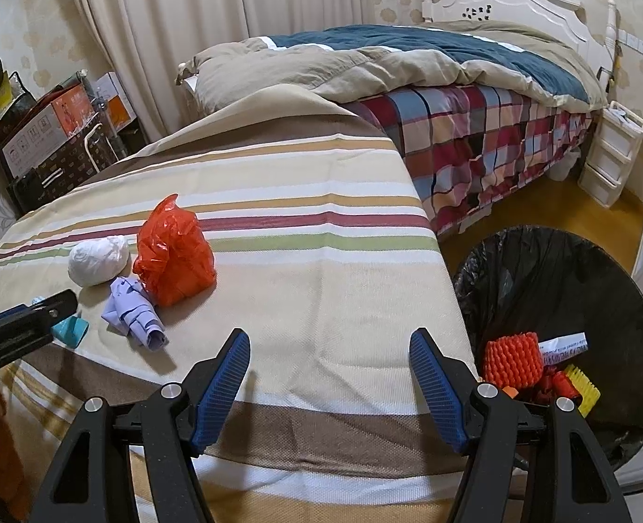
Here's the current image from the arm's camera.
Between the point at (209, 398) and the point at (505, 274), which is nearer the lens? The point at (209, 398)
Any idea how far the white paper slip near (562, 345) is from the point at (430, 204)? 40.7 centimetres
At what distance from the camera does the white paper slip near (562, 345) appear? 23.7 centimetres
